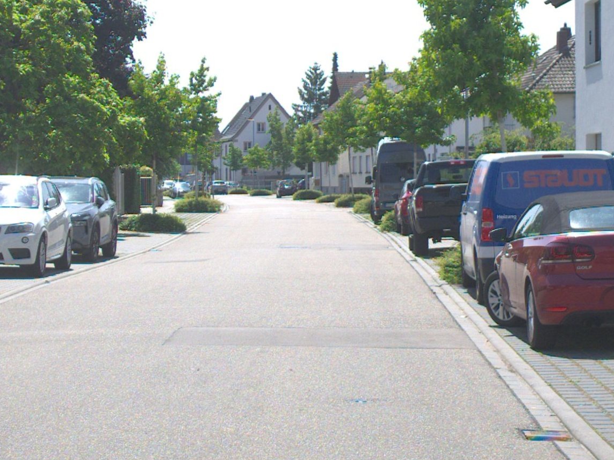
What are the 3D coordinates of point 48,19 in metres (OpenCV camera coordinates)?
(-7.08, -5.73, 50.12)

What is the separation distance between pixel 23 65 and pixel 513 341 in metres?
32.6

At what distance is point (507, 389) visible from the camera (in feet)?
46.7

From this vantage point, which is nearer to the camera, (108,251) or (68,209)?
(68,209)

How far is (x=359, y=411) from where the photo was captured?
12.9 metres

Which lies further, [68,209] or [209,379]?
[68,209]

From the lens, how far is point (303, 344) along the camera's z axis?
17633 millimetres

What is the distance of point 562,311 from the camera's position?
16.3 m

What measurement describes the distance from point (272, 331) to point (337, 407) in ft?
19.1

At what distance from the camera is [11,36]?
48.9 meters

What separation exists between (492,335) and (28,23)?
3324 cm

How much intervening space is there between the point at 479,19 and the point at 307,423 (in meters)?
16.3

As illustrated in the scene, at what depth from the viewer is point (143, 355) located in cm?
1667

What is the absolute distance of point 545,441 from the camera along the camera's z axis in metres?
11.7

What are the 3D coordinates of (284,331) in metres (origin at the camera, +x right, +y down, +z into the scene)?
(-0.23, 1.04, 18.93)

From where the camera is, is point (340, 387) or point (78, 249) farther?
point (78, 249)

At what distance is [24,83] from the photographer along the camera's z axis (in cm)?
5333

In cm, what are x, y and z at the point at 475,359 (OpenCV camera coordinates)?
(151, 116, 1659)

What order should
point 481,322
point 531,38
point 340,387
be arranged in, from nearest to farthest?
1. point 340,387
2. point 481,322
3. point 531,38

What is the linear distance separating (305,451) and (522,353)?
638 centimetres

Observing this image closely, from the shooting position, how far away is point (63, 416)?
41.2ft

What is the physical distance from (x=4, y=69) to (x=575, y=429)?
37197mm

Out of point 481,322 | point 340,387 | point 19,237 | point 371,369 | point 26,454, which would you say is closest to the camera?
point 26,454
